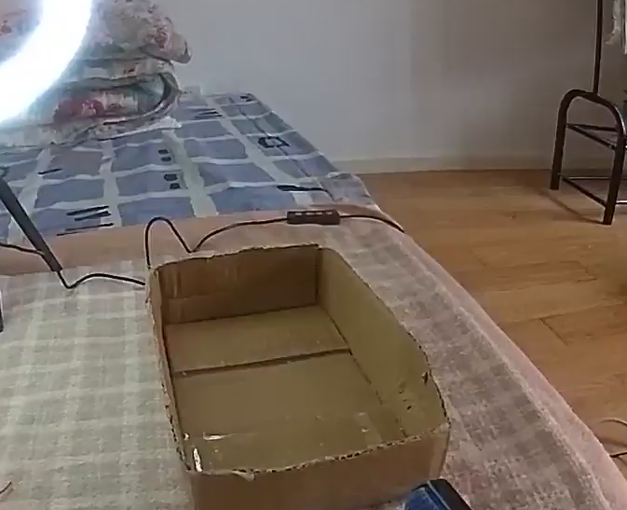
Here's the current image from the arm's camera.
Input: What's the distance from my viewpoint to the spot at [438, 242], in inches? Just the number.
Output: 60.0
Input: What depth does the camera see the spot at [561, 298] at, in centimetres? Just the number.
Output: 128.6
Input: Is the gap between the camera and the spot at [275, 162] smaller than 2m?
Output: yes
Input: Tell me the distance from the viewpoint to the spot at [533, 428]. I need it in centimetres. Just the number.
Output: 40.4
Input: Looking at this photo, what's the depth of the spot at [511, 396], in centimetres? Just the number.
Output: 43.6
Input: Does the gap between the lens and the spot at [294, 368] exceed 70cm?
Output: no
